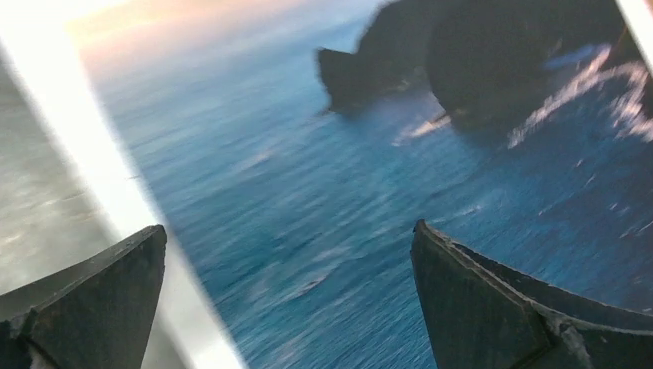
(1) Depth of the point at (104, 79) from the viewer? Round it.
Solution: 17 cm
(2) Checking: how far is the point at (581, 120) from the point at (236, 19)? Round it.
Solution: 19 cm
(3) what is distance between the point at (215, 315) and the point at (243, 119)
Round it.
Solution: 9 cm
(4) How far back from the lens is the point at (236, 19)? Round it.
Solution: 19 cm
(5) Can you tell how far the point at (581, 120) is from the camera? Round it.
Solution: 24 cm
